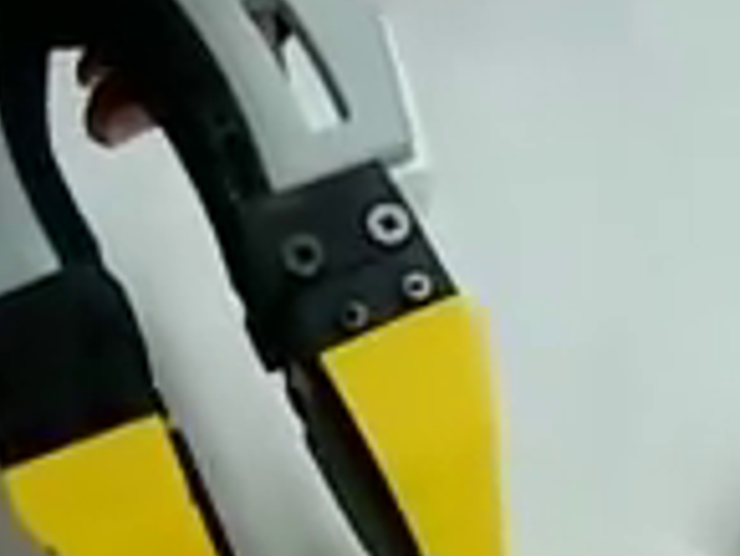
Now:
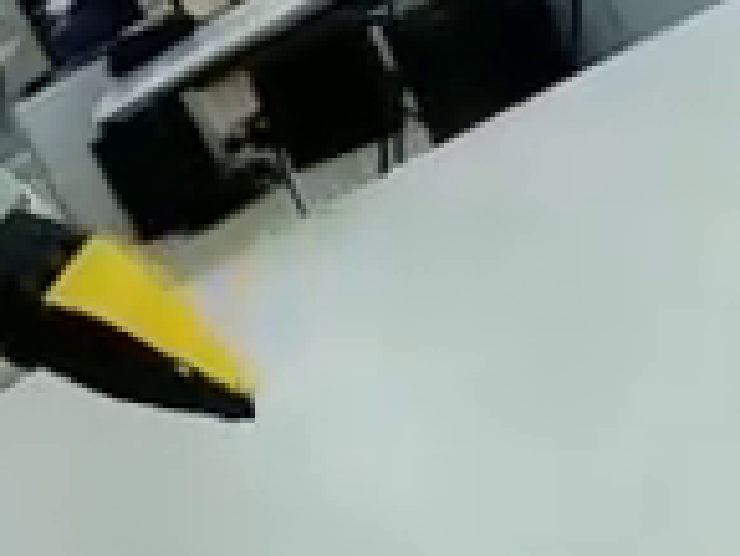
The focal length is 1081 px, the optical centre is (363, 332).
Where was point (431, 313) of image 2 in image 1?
[512, 64]
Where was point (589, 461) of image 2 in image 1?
[663, 180]
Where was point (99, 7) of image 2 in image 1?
out of view
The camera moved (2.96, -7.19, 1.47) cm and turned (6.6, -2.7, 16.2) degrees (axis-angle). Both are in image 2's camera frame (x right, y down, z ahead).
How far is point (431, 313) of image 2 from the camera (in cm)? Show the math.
Same point in image 1: (512, 64)
Lens distortion: too large to triangulate
Depth by eye ~ 44.2 cm
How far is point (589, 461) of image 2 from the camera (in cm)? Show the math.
Same point in image 1: (663, 180)
Lens distortion: too large to triangulate
Depth by eye ~ 29.8 cm
